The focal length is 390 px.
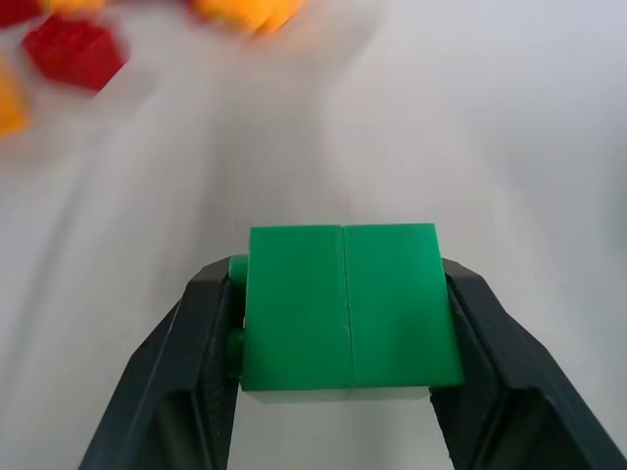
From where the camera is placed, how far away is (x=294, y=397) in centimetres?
7.3

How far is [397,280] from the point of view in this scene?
0.076m

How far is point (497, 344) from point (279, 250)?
4.3cm

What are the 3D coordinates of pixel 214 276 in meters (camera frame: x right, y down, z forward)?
(-0.020, 0.009, 0.081)

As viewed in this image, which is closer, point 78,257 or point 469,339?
point 469,339

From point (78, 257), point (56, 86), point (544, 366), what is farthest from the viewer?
point (56, 86)

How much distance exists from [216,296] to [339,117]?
130mm

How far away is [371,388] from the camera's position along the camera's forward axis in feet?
0.222

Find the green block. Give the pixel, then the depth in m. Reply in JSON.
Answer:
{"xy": [343, 305], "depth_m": 0.073}

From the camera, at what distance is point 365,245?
7.9cm

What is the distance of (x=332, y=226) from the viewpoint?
0.080 meters

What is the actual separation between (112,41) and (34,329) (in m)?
0.132

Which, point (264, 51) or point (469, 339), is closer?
point (469, 339)

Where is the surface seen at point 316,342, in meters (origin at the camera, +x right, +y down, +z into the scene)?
(0.002, 0.020, 0.070)

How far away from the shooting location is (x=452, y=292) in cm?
7.6

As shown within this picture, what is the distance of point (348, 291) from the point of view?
0.075 metres

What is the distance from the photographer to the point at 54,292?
0.435ft

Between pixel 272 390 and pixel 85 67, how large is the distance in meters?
0.173
